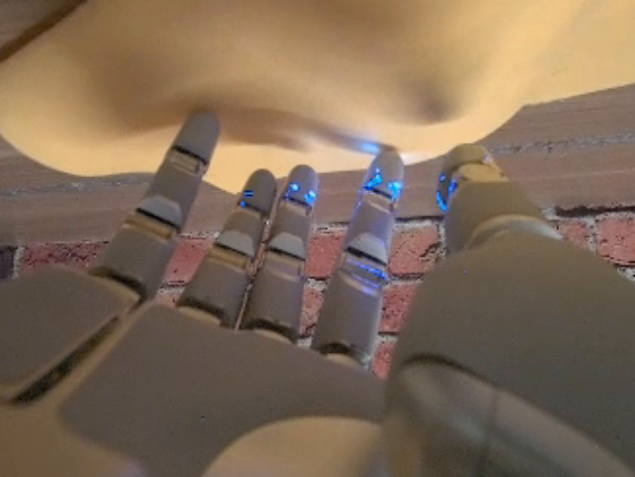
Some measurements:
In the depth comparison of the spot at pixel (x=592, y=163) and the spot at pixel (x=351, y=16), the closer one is the spot at pixel (x=351, y=16).
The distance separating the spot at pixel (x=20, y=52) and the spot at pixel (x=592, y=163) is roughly 39 cm.
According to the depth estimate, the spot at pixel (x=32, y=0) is 13 cm from the camera.
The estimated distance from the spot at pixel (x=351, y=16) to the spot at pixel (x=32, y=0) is 10 cm.
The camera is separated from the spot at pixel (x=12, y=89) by 15 cm.
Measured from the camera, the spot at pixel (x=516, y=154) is 31 cm away.
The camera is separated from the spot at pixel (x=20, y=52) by 15 cm.
